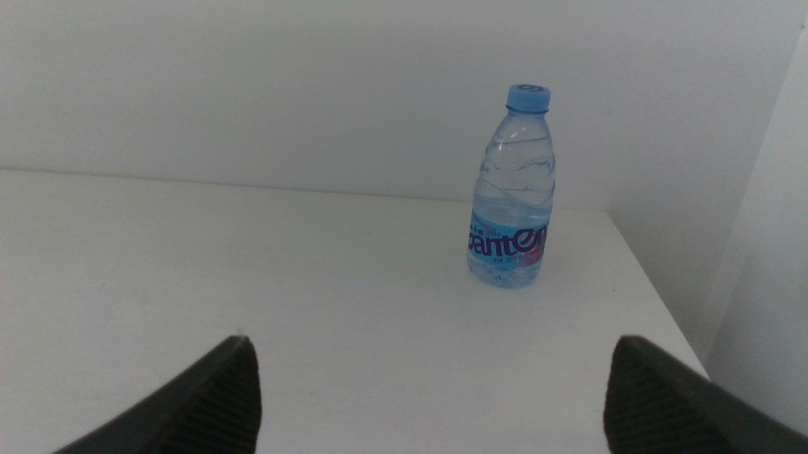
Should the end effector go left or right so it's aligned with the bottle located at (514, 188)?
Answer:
Pretty sure it's right.
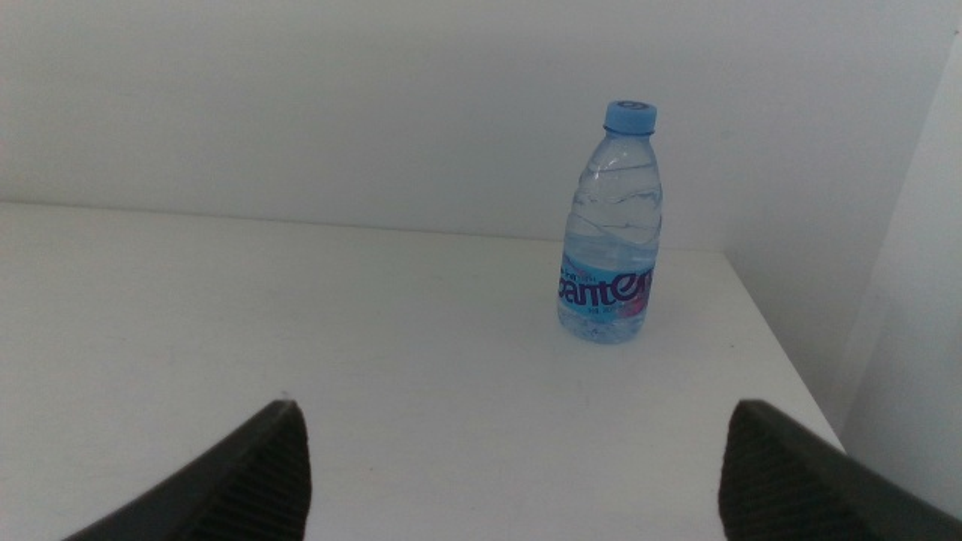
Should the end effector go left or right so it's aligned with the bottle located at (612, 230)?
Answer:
Pretty sure it's right.
